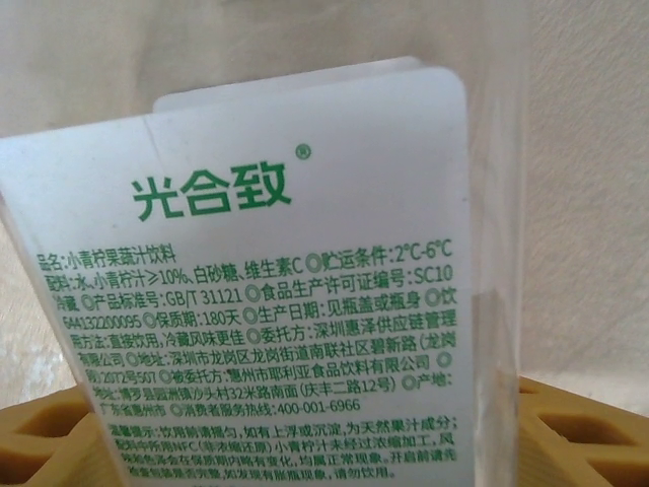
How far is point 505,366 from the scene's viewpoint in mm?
98

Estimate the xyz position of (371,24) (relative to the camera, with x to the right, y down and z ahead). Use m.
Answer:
(0.009, -0.040, 0.073)

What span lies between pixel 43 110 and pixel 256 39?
48 millimetres

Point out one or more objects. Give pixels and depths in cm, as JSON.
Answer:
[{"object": "smooth white printed label", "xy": [305, 255], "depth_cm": 4.9}]

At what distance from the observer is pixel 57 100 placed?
8.2 centimetres

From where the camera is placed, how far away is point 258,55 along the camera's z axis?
3.01 inches

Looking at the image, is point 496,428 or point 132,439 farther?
point 496,428

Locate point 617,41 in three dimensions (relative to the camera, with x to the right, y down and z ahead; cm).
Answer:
(5.4, -3.6, 7.2)

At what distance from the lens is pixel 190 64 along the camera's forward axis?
7.8cm

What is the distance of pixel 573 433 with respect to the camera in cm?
7.1

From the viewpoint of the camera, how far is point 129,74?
0.260 feet

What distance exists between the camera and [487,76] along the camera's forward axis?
0.248ft

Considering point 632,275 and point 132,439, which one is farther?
point 632,275

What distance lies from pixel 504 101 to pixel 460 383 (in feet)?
0.180

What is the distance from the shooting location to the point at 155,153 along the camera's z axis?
0.155ft

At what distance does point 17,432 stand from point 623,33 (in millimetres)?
124
